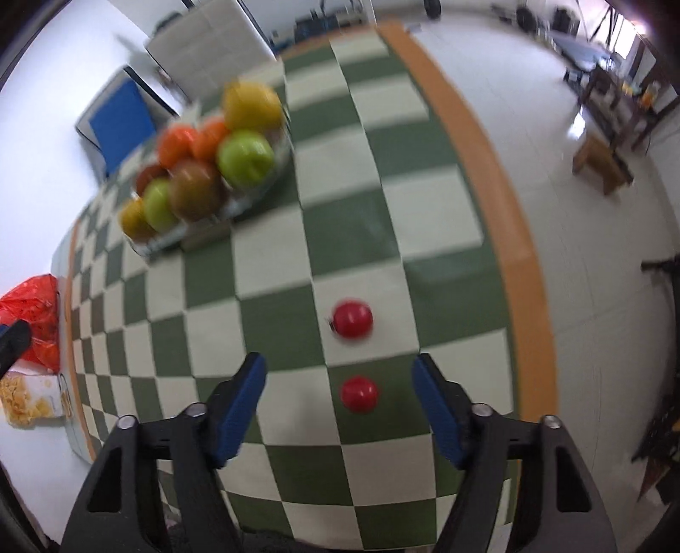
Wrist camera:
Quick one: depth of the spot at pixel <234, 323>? In camera coordinates, the spot at pixel <234, 323> has a depth of 248 millimeters.
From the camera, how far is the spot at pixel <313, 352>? In this image, the depth of the spot at pixel <313, 352> is roughly 224 millimeters.
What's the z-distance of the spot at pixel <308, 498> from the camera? The photo places the spot at pixel <308, 498> at a depth of 205 millimeters.
